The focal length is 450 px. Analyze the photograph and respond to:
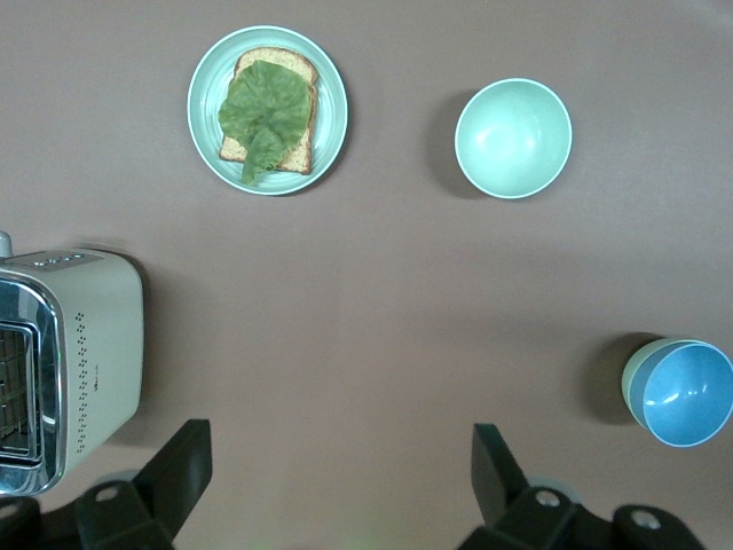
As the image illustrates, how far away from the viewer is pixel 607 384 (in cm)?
62.1

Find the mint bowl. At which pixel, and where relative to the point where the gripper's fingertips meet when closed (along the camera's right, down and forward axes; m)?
(514,138), offset (0.191, -0.239, 0.387)

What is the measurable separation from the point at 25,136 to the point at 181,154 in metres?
0.21

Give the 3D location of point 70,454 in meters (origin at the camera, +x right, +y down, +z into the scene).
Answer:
(-0.333, 0.194, 0.489)

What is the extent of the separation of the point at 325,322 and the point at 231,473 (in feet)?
0.92

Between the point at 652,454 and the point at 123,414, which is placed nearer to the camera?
the point at 123,414

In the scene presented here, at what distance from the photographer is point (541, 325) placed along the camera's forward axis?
23.95 inches

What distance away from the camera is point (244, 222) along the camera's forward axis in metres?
0.59

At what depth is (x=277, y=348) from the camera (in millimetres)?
627

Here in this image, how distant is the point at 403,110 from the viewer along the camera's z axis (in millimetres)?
561

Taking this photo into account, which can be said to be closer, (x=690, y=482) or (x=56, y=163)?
(x=56, y=163)

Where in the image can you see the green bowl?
(628, 390)

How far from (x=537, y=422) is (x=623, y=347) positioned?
158mm

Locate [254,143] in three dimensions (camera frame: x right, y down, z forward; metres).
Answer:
(-0.139, -0.165, 0.535)

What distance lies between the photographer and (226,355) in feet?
2.07

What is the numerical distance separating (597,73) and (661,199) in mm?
182

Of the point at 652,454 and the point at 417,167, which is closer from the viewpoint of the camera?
the point at 417,167

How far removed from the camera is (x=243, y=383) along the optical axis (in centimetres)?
63.9

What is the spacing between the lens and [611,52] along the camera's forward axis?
541mm
